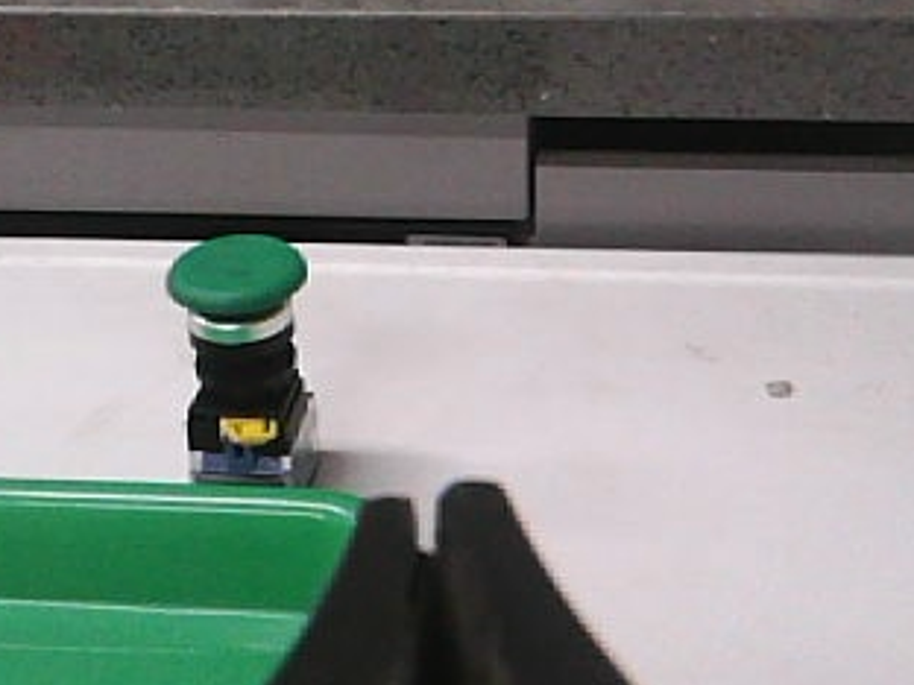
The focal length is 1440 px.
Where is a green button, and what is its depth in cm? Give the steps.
Location: (235, 276)
Edges: (168, 276), (306, 276)
Span in the image = 306 - 168 = 138 px
True span ~ 3.7 cm
Depth = focal length * true span / span in the image = 1440 * 3.7 / 138 = 38.6 cm
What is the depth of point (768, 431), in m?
0.447
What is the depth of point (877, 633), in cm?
36.8
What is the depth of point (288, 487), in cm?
38.6
